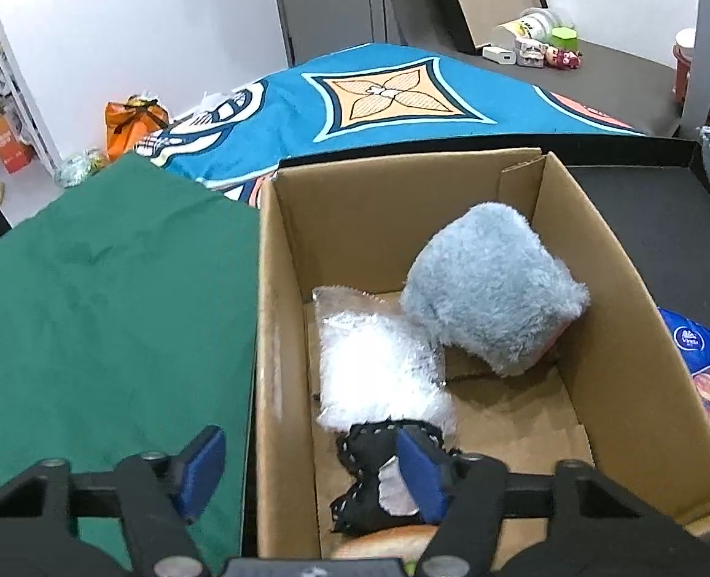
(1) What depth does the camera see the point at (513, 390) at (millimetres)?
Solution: Close to 231 millimetres.
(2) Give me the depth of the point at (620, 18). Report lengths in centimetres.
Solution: Its depth is about 69.7 centimetres.
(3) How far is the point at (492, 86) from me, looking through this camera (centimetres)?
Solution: It's 49.1 centimetres away.
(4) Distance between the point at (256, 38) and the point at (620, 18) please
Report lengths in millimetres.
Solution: That's roughly 1190 millimetres.
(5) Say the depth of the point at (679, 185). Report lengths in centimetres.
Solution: 34.4 centimetres, roughly.
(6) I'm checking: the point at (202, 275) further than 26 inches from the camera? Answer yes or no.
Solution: no
